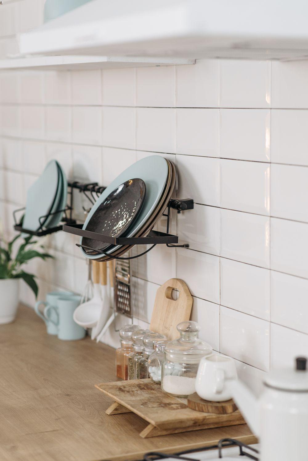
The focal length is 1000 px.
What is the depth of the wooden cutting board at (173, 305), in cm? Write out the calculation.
Endpoints: (180, 279), (168, 339)
True size ~ 13.7 cm
Apparent size = sqrt((180 - 168)**2 + (339 - 279)**2) = 61 px
Distance = focal length * true size / apparent size = 1000 * 13.7 / 61 = 224.6 cm
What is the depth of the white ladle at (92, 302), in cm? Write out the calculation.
Endpoints: (98, 263), (77, 324)
True size ~ 16.2 cm
Apparent size = sqrt((98 - 77)**2 + (324 - 263)**2) = 65 px
Distance = focal length * true size / apparent size = 1000 * 16.2 / 65 = 249.2 cm
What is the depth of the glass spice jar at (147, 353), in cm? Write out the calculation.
Endpoints: (157, 333), (138, 379)
True size ~ 10.5 cm
Apparent size = sqrt((157 - 138)**2 + (379 - 333)**2) = 50 px
Distance = focal length * true size / apparent size = 1000 * 10.5 / 50 = 210.0 cm
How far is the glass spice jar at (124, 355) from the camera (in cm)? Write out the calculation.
Endpoints: (130, 324), (117, 378)
True size ~ 12.3 cm
Apparent size = sqrt((130 - 117)**2 + (378 - 324)**2) = 56 px
Distance = focal length * true size / apparent size = 1000 * 12.3 / 56 = 219.6 cm
